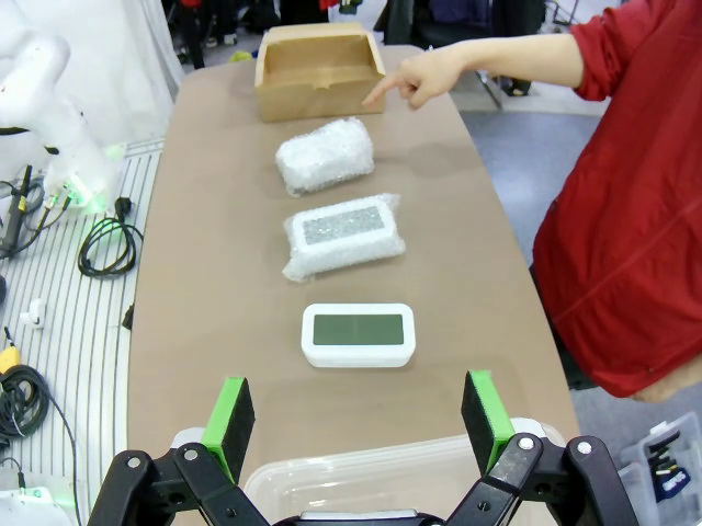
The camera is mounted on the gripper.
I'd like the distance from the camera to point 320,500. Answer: approximately 0.417 m
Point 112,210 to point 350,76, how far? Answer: approximately 0.622 m
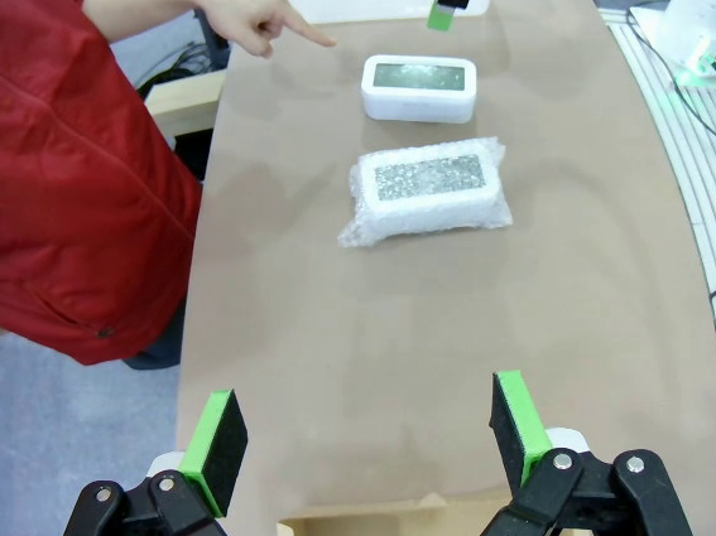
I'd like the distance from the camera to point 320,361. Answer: approximately 0.451 m
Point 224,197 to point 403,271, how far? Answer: approximately 0.236 m
